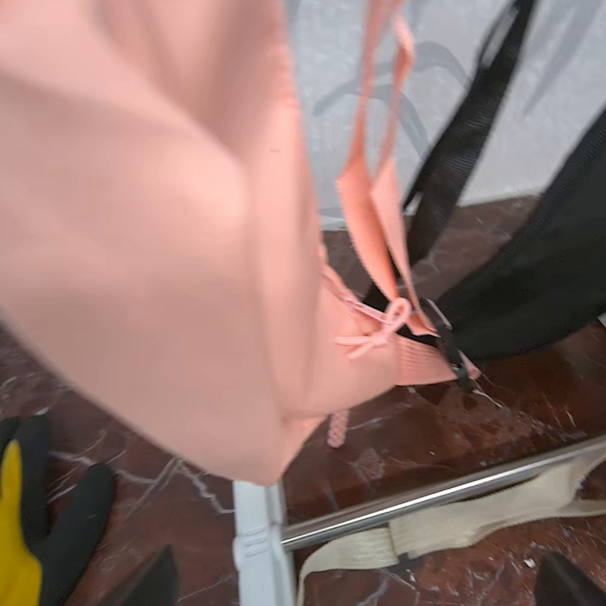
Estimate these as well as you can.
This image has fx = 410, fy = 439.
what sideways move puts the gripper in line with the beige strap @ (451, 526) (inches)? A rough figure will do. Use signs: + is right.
+3
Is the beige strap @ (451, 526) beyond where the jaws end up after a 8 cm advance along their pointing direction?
yes
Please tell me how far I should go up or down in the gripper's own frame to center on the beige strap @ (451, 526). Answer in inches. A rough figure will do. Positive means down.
+6
